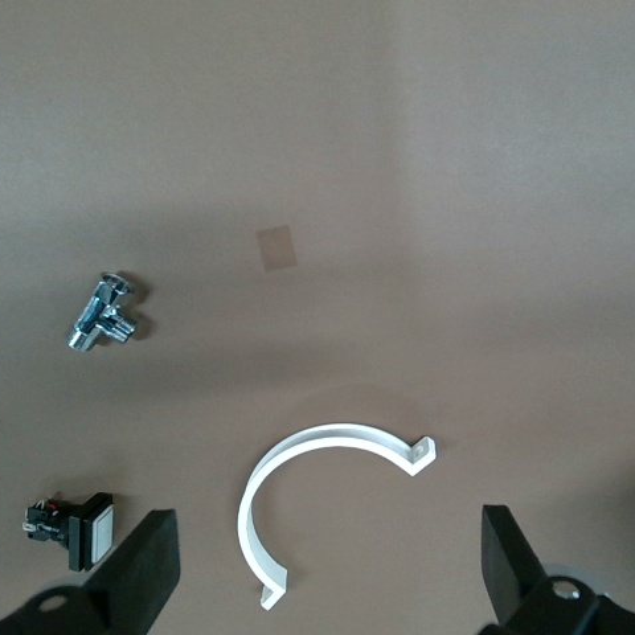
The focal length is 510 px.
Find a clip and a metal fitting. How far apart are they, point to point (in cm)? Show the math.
Clip: pixel (267, 463), depth ≈ 38.9 cm
Metal fitting: pixel (102, 311), depth ≈ 35.5 cm
Offset in the image plane ≈ 15.8 cm
Depth offset = 38.9 − 35.5 = 3.4 cm
Total distance = √(offset in the image plane² + depth offset²) = √(15.8² + 3.4²) = 16.2 cm
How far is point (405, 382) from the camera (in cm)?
39.7
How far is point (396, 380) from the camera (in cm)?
39.5
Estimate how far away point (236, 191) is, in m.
0.351
